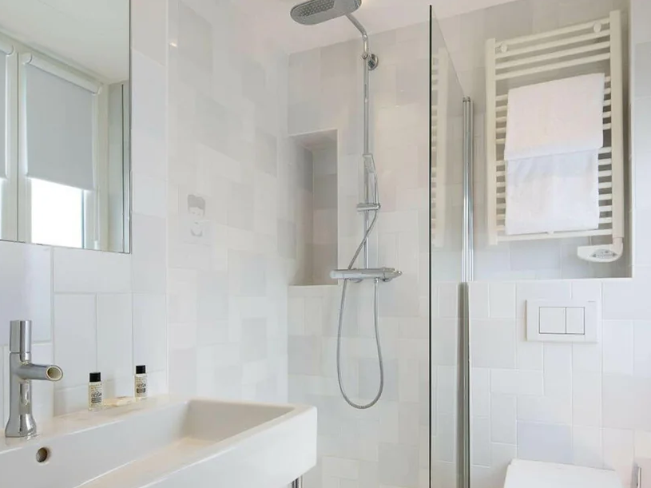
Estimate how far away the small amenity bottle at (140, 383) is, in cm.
111.5
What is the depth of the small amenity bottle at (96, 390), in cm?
100.9
